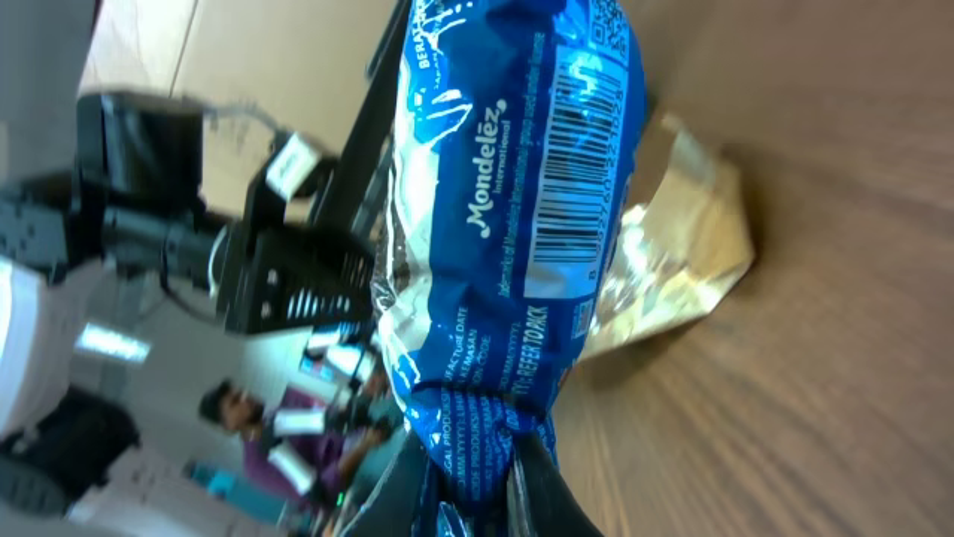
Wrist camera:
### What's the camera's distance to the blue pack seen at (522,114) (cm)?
Maybe 7.0 centimetres.

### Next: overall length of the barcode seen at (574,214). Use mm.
Probably 37 millimetres.

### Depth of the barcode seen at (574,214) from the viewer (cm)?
7.6 centimetres.

